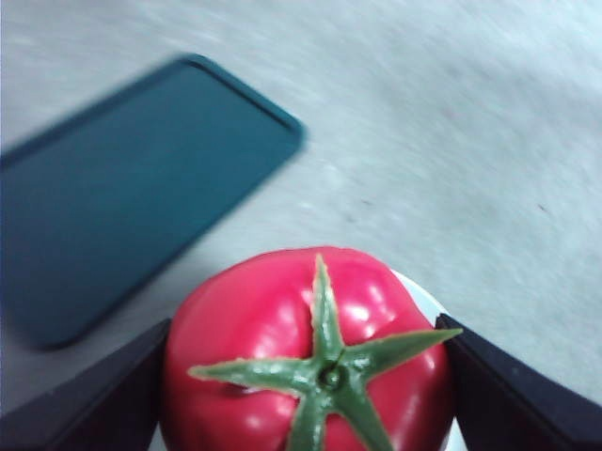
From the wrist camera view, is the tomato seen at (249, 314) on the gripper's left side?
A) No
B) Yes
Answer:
B
